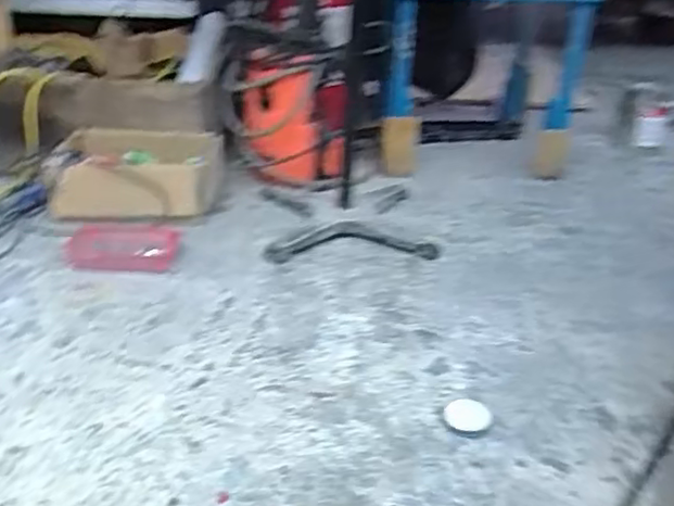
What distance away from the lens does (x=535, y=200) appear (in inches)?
73.14

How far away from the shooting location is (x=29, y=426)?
1059mm

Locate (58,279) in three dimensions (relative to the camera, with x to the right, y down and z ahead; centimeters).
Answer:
(-56.8, 5.4, 141.3)

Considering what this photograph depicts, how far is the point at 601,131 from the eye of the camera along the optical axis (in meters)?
2.206

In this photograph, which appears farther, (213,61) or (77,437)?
(213,61)

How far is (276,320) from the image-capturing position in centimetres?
134.2

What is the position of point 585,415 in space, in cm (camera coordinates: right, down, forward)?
(40.1, 26.2, 114.2)

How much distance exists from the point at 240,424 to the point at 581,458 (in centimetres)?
51.8

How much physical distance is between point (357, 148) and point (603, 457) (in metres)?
1.225

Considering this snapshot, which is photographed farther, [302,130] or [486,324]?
[302,130]

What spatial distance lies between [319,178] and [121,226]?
1.945ft

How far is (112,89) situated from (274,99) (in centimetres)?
40.6

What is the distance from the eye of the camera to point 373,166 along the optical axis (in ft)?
6.641

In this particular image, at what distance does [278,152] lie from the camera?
178.9 cm

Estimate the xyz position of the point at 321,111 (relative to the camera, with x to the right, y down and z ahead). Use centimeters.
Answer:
(-4.1, -38.3, 189.2)

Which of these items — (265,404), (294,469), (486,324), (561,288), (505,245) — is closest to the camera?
(294,469)

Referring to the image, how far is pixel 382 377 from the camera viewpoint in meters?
1.202

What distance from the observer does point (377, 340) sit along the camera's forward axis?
1.299 metres

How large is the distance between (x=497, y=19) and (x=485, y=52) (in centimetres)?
13.1

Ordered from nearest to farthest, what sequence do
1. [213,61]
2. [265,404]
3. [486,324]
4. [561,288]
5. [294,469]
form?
[294,469]
[265,404]
[486,324]
[561,288]
[213,61]

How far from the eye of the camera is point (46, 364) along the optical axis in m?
1.166

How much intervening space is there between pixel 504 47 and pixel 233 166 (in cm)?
145.5

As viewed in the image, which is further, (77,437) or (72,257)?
(72,257)
